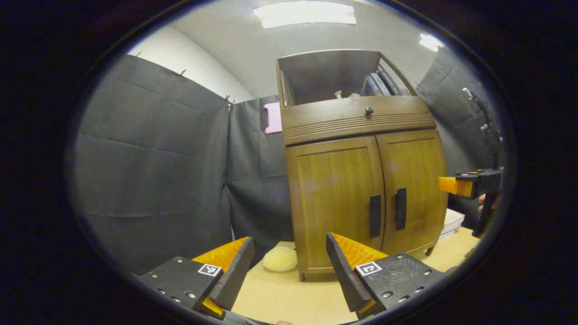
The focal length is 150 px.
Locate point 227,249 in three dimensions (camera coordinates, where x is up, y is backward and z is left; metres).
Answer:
(-0.082, -0.095, 0.051)

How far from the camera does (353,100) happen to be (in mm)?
372

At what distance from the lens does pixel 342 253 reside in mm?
85

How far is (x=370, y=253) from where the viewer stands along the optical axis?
7.7 cm

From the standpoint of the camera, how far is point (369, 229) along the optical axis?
31.5cm

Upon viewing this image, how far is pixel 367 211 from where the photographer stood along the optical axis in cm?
32.4

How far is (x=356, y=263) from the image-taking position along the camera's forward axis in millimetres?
69

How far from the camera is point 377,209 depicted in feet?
0.976

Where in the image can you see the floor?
[280, 293]

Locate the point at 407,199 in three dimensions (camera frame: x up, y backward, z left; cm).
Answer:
(-11.3, -29.7, -34.1)

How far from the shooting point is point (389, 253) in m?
0.281

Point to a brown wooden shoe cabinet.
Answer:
[361, 135]
